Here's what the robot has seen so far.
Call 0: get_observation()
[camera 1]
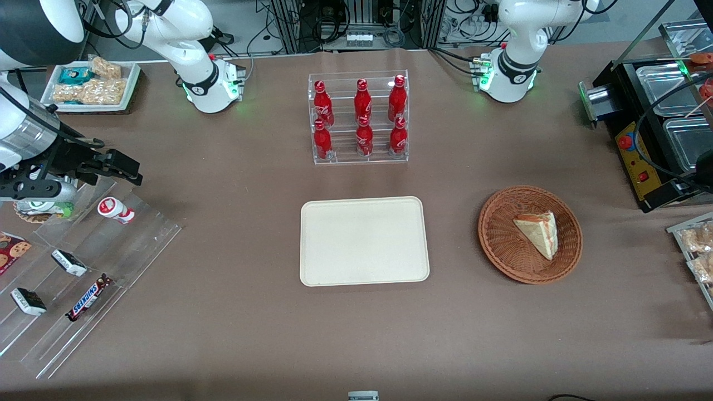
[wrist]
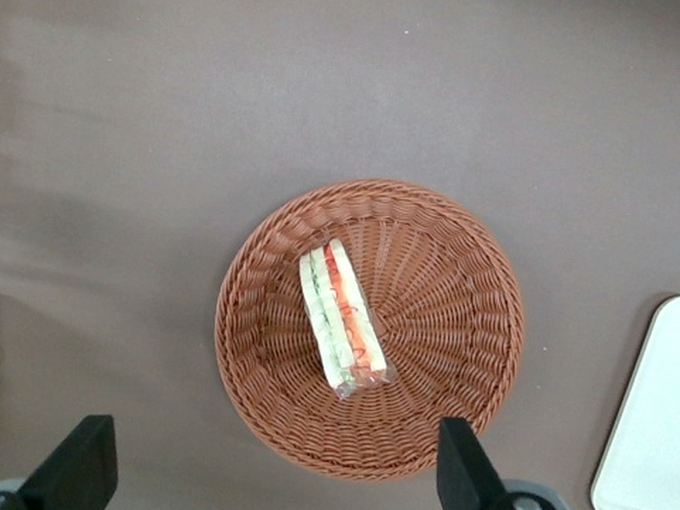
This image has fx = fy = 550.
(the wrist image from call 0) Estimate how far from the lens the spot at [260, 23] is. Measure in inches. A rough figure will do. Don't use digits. Twenty-one inches.
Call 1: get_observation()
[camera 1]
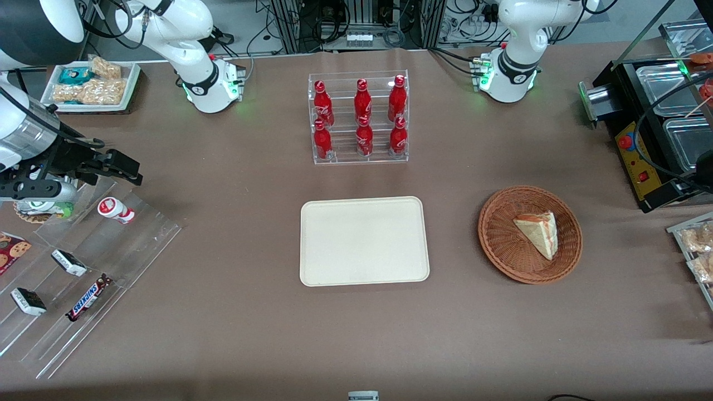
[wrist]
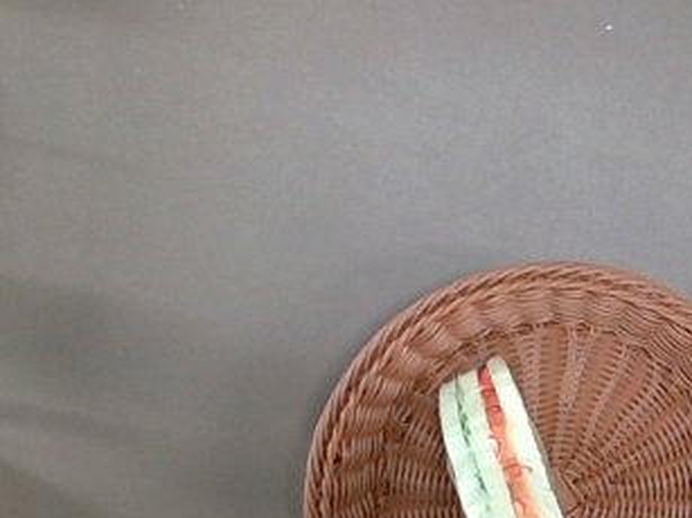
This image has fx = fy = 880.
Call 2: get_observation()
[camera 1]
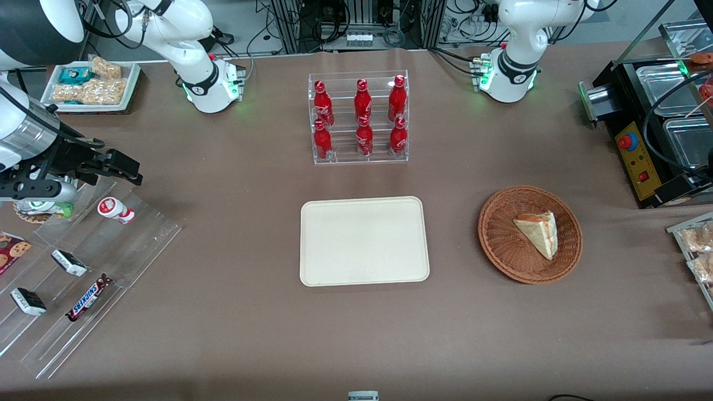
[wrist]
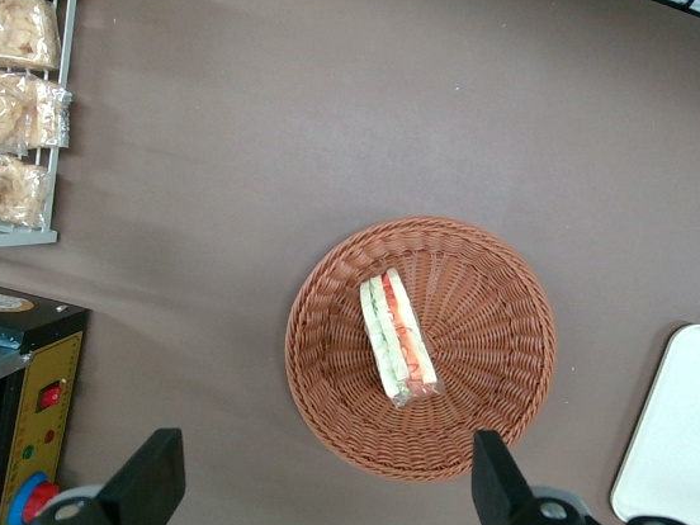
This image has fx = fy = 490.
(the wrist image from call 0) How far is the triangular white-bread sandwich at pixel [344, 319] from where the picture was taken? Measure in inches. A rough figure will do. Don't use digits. Nineteen inches.
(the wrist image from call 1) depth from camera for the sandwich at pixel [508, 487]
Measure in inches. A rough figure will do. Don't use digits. Eighteen inches.
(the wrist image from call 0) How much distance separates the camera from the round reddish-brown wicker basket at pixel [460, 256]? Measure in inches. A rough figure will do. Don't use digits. Twenty-two inches.
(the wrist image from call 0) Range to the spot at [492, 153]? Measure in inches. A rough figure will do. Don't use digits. Twenty-two inches.
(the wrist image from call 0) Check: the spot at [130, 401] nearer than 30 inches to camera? Yes.
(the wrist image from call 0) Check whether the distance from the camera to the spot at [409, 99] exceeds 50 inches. No.
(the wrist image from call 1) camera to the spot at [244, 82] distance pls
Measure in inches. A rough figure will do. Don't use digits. Twenty-two inches.
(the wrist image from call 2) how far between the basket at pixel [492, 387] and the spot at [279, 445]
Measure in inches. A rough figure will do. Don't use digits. Ten inches.
